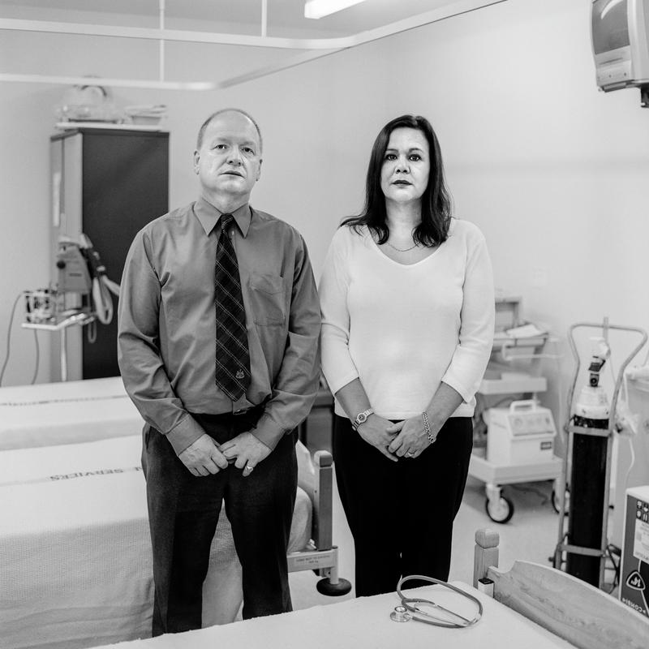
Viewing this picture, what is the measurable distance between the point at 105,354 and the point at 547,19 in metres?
3.01

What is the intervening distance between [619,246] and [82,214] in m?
2.88

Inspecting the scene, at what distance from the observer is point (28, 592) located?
222 cm

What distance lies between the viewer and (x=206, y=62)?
569 cm

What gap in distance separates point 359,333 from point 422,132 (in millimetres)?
525

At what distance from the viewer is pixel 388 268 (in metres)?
2.09

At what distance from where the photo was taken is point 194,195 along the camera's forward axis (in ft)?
19.0

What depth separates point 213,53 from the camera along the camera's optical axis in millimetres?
5703

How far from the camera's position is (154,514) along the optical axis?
1984mm

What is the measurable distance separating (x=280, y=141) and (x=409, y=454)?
4216 millimetres

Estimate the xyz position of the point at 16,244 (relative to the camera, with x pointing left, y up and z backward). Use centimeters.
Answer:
(194, 50, -536)

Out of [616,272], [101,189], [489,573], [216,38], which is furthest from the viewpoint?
[101,189]

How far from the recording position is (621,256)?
398cm

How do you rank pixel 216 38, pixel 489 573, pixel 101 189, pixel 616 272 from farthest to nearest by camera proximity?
pixel 101 189 → pixel 616 272 → pixel 216 38 → pixel 489 573

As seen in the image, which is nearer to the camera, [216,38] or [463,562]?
[216,38]

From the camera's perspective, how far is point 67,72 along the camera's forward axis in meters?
5.34

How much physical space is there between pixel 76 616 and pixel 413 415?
3.48 feet

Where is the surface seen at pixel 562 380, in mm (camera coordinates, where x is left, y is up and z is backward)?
(-1219, -284, -4352)

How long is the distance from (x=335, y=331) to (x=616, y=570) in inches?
63.8

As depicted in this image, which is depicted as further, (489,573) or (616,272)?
(616,272)

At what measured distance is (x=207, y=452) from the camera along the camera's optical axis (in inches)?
76.3

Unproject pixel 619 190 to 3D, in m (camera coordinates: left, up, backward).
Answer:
(-1.38, 0.63, -3.97)

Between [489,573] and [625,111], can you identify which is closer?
[489,573]
